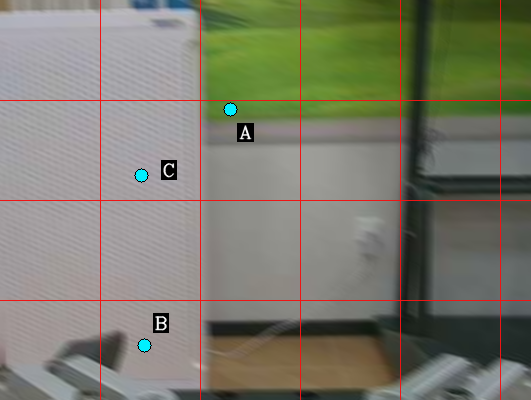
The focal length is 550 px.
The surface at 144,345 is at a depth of 4.8 feet.
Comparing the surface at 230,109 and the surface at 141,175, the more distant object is the surface at 230,109.
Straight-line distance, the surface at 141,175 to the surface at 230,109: 1.8 feet.
